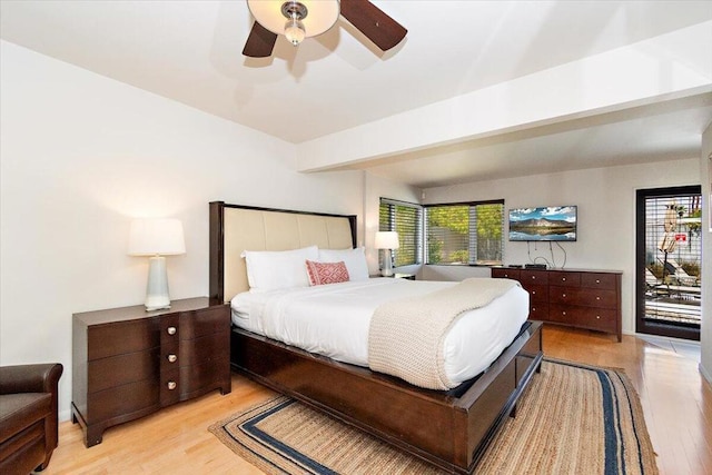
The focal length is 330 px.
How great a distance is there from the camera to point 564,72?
7.20ft

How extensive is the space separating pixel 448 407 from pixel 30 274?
2.69m

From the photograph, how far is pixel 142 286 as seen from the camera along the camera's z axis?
2.67m

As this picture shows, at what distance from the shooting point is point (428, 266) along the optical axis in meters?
6.44

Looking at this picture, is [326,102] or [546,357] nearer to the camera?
[326,102]

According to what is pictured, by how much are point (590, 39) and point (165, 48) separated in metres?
2.57

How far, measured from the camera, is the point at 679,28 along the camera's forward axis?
1808mm

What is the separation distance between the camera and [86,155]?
2.40 m

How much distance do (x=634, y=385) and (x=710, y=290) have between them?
1.05m

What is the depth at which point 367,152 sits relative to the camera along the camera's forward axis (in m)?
3.32

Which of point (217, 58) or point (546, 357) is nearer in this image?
point (217, 58)

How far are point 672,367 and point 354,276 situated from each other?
3.28 m

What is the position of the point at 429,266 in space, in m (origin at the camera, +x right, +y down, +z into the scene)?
(1.44, 0.56, 6.42)

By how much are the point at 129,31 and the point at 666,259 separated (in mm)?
6093

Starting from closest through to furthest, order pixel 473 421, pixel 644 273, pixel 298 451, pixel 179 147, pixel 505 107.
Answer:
pixel 473 421, pixel 298 451, pixel 505 107, pixel 179 147, pixel 644 273

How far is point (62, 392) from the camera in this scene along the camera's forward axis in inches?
90.5

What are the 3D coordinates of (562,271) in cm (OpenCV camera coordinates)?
(284, 47, 455)

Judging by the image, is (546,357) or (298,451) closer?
(298,451)

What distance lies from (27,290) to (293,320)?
1710 mm

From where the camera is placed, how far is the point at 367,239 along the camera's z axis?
506 centimetres

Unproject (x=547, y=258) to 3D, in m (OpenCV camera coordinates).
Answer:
(2.98, 0.33, 5.14)

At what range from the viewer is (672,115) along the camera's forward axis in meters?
2.75

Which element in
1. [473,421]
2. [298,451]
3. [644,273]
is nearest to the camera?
[473,421]
